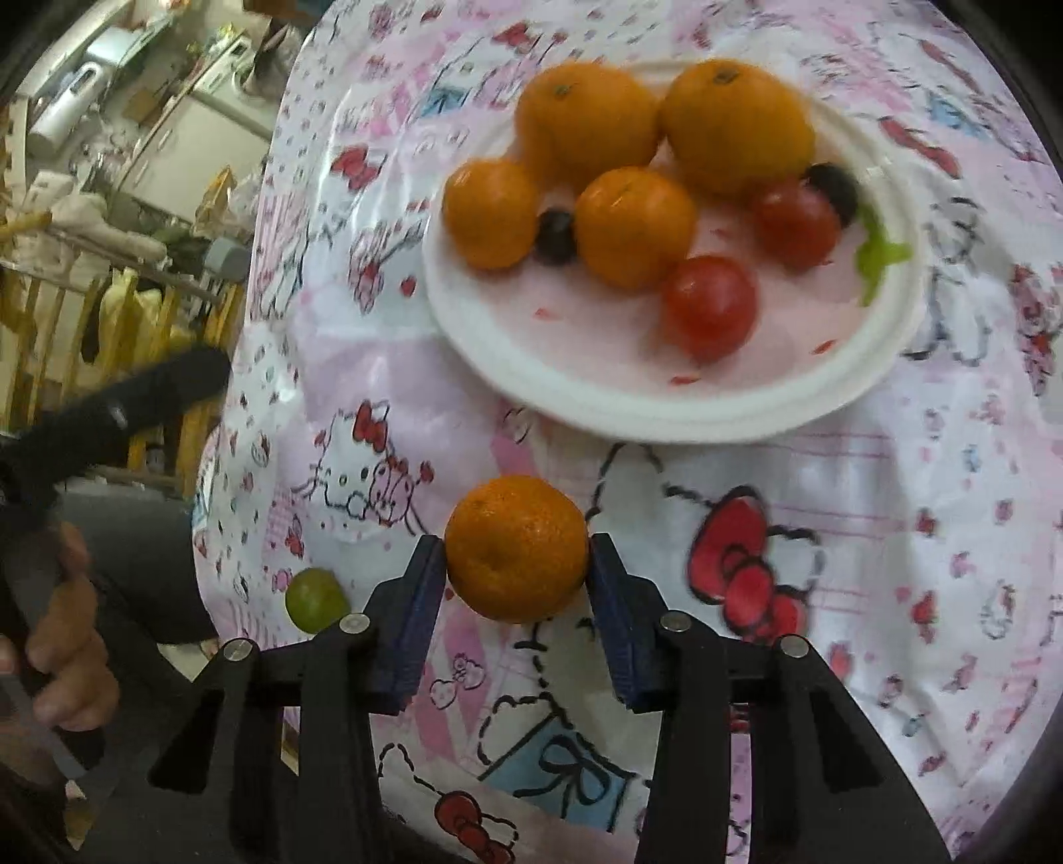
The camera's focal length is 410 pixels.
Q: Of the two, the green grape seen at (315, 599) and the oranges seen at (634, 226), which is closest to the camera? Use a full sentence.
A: Of the green grape seen at (315, 599) and the oranges seen at (634, 226), the one in front from the camera's view is the oranges.
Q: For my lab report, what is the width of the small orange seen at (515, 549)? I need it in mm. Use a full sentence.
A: The span of the small orange seen at (515, 549) from edge to edge is 40 mm.
